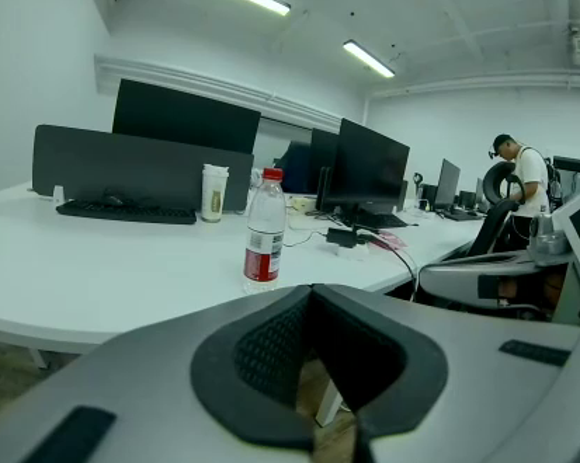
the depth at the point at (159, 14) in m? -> about 1.82 m
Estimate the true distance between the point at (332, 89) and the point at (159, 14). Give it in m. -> about 3.38 m
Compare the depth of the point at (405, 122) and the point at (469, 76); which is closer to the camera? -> the point at (469, 76)
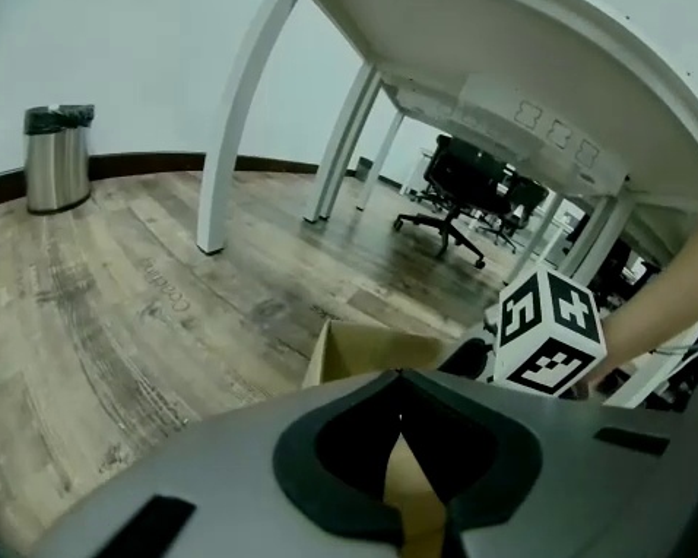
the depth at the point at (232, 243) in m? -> about 0.63 m
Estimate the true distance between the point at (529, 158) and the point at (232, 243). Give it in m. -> about 1.14 m
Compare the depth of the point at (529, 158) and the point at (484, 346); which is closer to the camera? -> the point at (484, 346)
